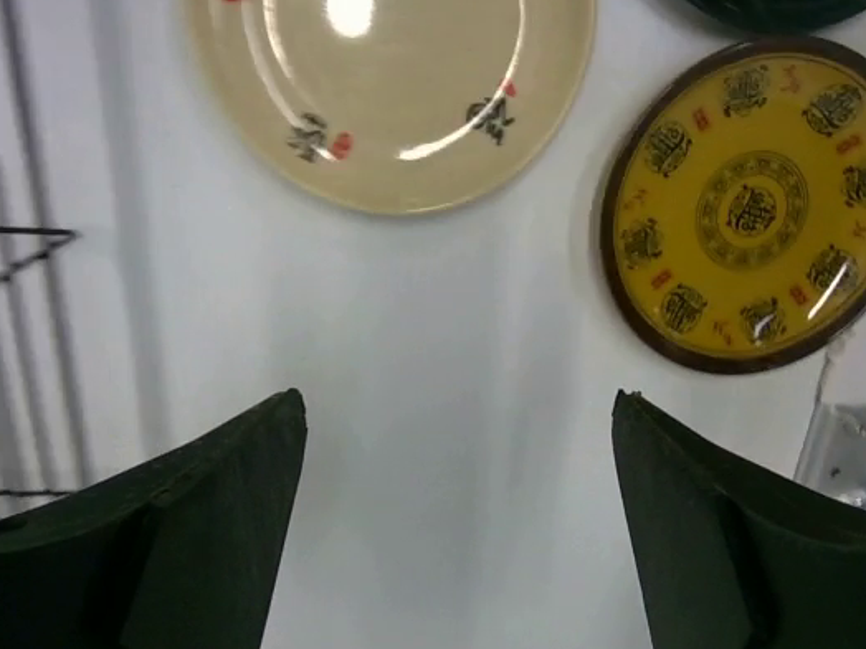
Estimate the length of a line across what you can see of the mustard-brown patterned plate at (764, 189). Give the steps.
True span ≈ 15.0 cm
Opposite edges: (660, 350), (862, 58)
Span in the image = √((862 − 660)² + (350 − 58)²) = 355 px
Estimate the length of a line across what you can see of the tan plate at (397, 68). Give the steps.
True span ≈ 14.6 cm
Opposite edges: (205, 72), (584, 72)
Span in the image = 584 − 205 = 379 px
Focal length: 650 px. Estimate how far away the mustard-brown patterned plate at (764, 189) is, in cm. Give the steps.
Distance = focal length × true span ÷ span in the image = 650 × 15.0 ÷ 355 = 27.5 cm
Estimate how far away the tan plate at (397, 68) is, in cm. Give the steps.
Distance = focal length × true span ÷ span in the image = 650 × 14.6 ÷ 379 = 25.0 cm
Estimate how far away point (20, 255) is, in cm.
26.4
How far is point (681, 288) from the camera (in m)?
0.304
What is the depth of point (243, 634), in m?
0.113
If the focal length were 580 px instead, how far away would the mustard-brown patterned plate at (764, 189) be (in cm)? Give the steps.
Distance = focal length × true span ÷ span in the image = 580 × 15.0 ÷ 355 = 24.5 cm
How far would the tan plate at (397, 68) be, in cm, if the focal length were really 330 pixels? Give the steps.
Distance = focal length × true span ÷ span in the image = 330 × 14.6 ÷ 379 = 12.7 cm
